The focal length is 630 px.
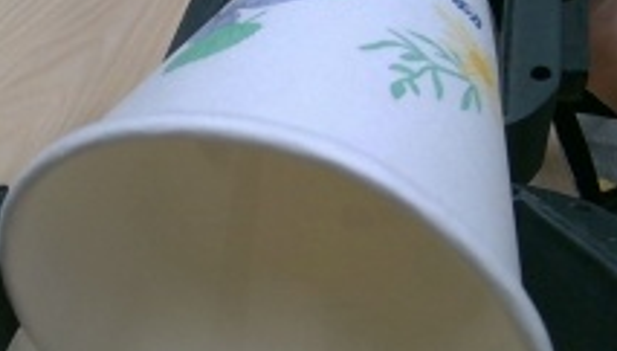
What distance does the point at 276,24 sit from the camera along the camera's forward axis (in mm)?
76

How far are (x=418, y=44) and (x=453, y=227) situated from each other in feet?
0.103

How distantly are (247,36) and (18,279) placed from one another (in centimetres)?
4.0

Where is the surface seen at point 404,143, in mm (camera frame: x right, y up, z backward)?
(8, 3, -60)

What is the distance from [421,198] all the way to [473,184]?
0.48 inches

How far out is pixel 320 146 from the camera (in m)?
0.054

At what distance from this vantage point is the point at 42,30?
33.5 centimetres

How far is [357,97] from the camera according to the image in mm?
63

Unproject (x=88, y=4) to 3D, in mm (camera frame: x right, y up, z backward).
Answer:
(-135, 105, -369)

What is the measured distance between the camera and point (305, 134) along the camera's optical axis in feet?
0.180

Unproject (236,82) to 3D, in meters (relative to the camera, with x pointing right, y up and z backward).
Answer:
(-0.007, 0.009, -0.063)

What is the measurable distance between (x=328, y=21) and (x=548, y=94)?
1.77 inches

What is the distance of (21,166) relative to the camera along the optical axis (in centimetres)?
23.8

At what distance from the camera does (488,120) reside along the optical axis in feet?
0.264

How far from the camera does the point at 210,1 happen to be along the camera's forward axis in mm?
135

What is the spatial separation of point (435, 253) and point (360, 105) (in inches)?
0.60

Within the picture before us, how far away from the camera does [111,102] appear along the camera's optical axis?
28.6cm
